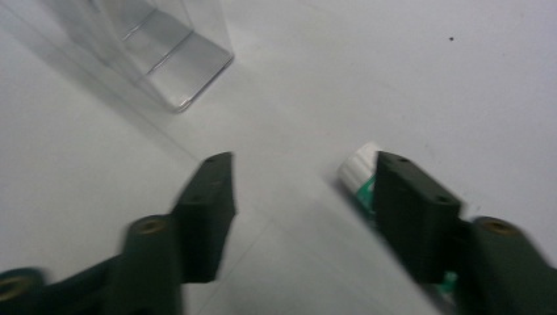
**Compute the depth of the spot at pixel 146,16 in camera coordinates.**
Approximately 21.8 cm.

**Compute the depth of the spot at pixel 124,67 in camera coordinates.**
Approximately 20.1 cm.

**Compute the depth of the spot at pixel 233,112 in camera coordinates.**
Approximately 18.1 cm.

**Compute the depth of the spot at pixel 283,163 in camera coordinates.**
Approximately 16.6 cm.

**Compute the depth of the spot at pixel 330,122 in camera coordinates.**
Approximately 17.3 cm.

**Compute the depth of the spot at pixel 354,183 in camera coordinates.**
Approximately 14.1 cm.

